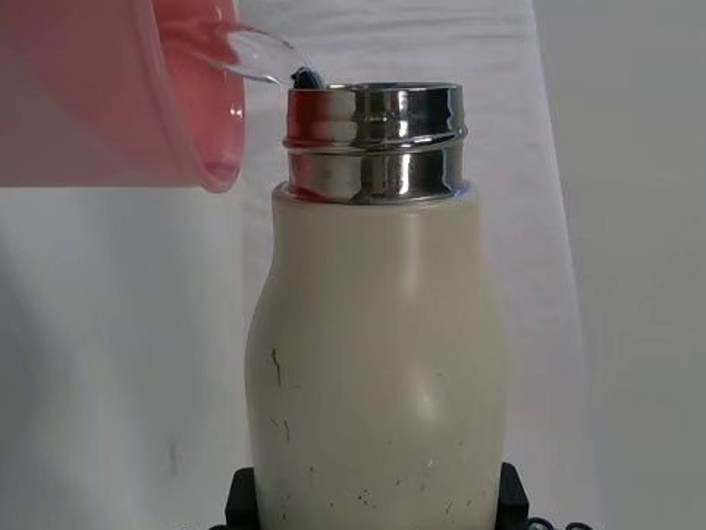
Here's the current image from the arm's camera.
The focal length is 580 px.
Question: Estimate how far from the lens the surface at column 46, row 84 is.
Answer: about 100 mm

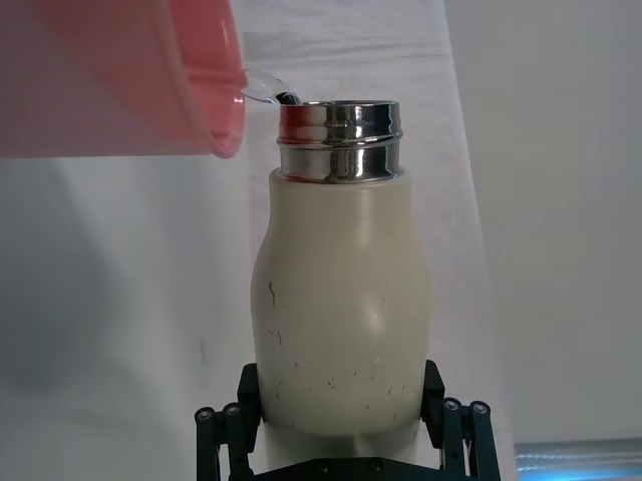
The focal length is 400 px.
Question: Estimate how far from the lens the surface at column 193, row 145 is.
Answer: about 110 mm

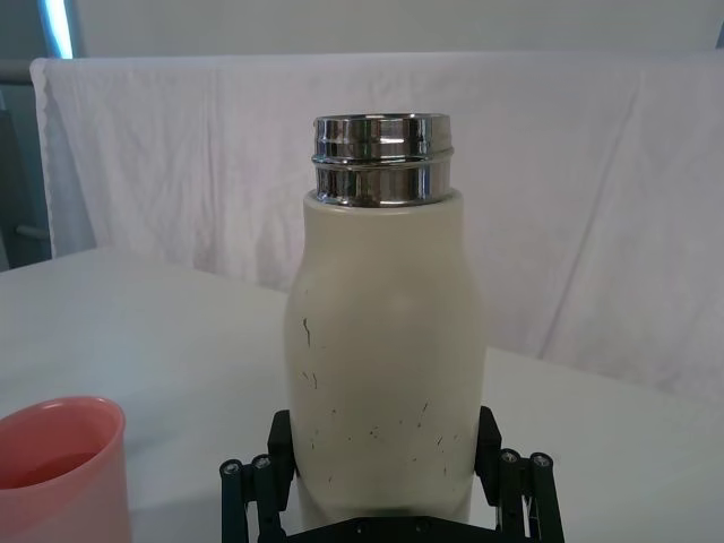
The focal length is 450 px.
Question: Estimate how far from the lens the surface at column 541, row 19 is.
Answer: about 640 mm

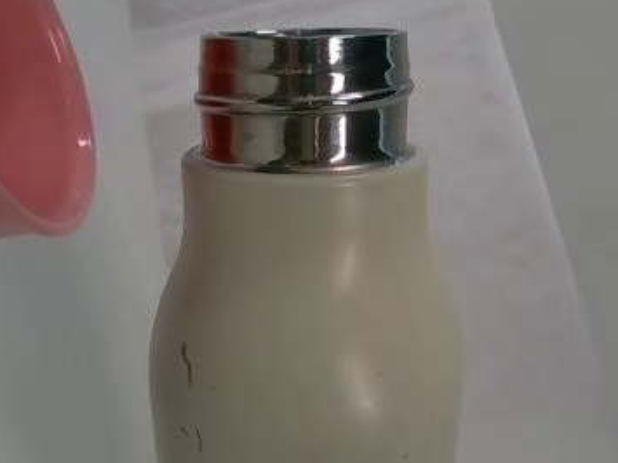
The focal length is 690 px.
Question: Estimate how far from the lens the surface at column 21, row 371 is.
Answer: about 263 mm

